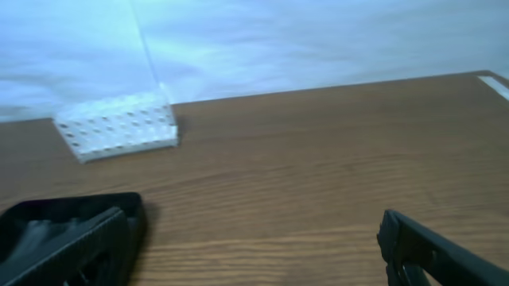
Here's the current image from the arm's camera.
Compute the distance along the gripper's forward axis from the finger tips to the rack at 119,125.
Options: 23.3 inches | 11.7 inches | 92.2 inches | 46.3 inches
Answer: 11.7 inches
Is the gripper going to be short of the tray at 48,210 even after moving 2.4 inches in the direction it points?
Options: Yes | No
Answer: Yes
In this wrist-cam shot, is the rack at 119,125 on the left or the right side of the fingers?
Options: left | right
Answer: left
